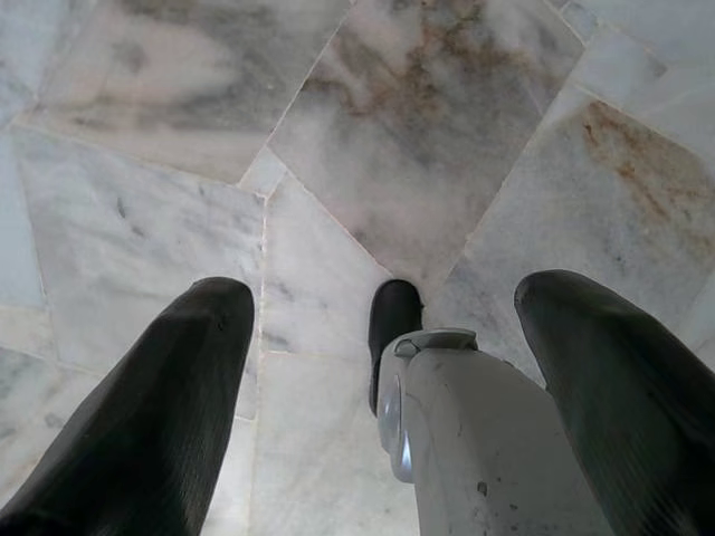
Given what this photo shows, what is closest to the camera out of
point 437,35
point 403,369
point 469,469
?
point 469,469

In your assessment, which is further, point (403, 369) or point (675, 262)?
point (675, 262)

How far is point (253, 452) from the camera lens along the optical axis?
63.5 cm

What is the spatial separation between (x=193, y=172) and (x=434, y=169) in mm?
330

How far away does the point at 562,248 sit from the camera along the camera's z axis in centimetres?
62.3

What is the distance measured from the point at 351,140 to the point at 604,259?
0.387 m

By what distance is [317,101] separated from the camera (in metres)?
0.618

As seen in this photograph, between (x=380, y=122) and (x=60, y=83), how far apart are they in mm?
445

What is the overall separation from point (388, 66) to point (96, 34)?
404 mm

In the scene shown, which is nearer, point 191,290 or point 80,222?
point 191,290

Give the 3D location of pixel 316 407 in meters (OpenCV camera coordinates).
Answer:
(-0.062, 0.193, 0.630)

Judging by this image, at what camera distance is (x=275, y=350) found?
628mm

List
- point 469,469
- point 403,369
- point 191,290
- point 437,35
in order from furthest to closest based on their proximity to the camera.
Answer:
point 437,35 > point 403,369 > point 469,469 > point 191,290

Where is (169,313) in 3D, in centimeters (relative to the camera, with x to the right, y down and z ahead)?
(-3.4, 0.8, 8.0)

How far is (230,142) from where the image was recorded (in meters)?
0.620

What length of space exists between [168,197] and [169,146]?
6.9 centimetres

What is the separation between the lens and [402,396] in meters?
0.292

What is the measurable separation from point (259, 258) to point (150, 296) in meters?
0.162

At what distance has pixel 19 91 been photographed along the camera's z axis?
624 millimetres

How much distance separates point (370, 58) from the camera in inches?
24.26

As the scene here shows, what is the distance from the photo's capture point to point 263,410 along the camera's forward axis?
632mm

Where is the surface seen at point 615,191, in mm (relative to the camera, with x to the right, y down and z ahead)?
(351, -106, 623)
